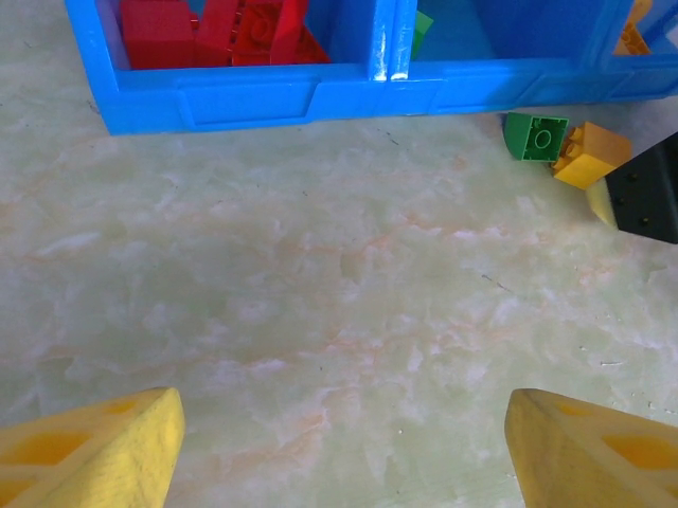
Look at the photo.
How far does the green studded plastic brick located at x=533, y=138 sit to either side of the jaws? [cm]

Right by 13.5 centimetres

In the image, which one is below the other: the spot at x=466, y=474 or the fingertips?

The spot at x=466, y=474

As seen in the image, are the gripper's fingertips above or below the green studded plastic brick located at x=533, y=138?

Below

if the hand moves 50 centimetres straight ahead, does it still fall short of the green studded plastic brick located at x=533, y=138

No

